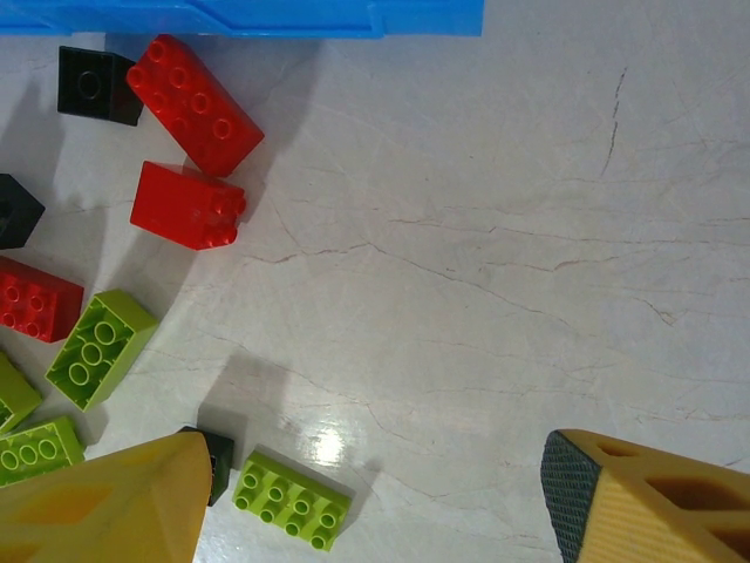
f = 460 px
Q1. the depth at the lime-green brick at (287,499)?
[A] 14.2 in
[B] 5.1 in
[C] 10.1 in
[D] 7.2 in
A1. C

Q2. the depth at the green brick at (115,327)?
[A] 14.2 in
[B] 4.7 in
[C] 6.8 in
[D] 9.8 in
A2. D

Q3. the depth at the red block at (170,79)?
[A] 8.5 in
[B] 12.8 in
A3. A

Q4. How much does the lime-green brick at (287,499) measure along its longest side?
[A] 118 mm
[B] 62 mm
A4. B

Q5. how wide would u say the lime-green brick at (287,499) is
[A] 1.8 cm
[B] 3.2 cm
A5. B

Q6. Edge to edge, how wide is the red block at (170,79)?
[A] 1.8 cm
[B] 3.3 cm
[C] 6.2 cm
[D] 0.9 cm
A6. B

